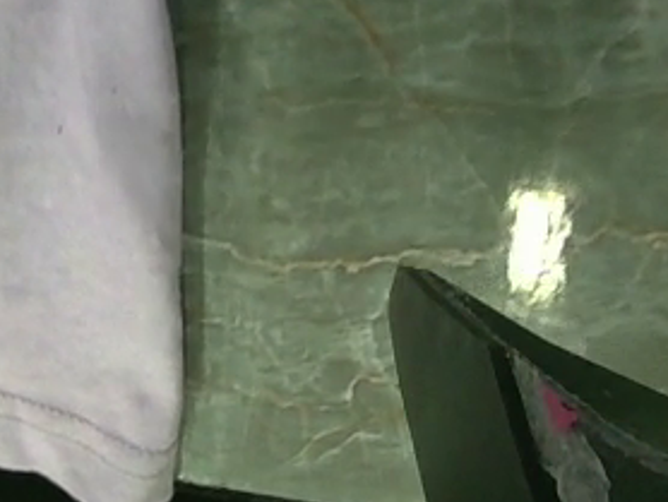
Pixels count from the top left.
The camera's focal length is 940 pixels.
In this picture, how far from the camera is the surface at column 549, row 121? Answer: Approximately 7.1 inches.
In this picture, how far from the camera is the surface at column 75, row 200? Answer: Approximately 7.6 inches.
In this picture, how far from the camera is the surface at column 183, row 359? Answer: Approximately 8.6 inches.
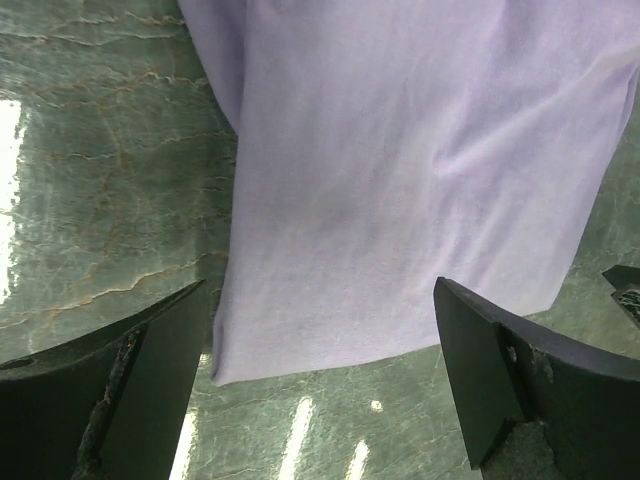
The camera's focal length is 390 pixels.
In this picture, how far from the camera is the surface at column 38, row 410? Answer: Approximately 2.4 inches.
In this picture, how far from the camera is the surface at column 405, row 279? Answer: Approximately 7.5 inches.
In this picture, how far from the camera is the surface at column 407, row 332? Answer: Approximately 8.0 inches.
